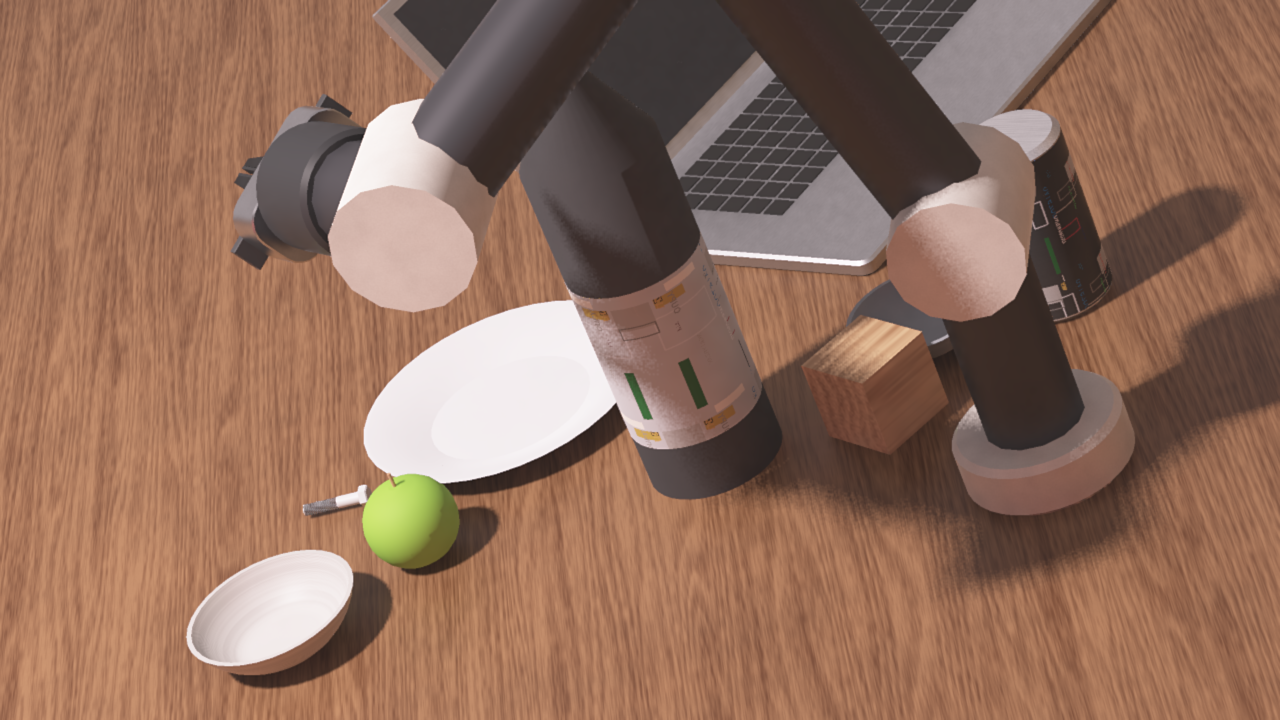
Estimate the distance between the camera and the bottle located at 649,295. [centimeters] Answer in a sentence. Answer: Seen from the camera, the bottle located at 649,295 lies at a depth of 249 cm.
How far back from the lens is pixel 582,503? [centimeters] Answer in a sentence. Answer: The estimated depth of pixel 582,503 from the camera is 262 cm.
Is the bolt located at 339,501 less than 700 cm from the camera? Answer: Yep.
What's the as-the-crow-flies distance from the bowl located at 272,613 to pixel 463,413? [centimeters] Answer in a sentence. Answer: Between the bowl located at 272,613 and pixel 463,413, the distance is 21 cm.
Kindly provide the distance between the bolt located at 339,501 and the bottle located at 649,295. [centimeters] Answer in a sentence. Answer: The segment joining the bolt located at 339,501 and the bottle located at 649,295 has a length of 32 cm.
I'd like the distance from the camera to the bowl located at 272,613. [centimeters] Answer in a sentence. Answer: By my estimate, the bowl located at 272,613 is 263 cm from the camera.
Which one is less deep in the scene, pixel 404,238 or pixel 666,138? Answer in a sentence. Answer: Between pixel 666,138 and pixel 404,238, the nearer to the camera turns out to be pixel 404,238.
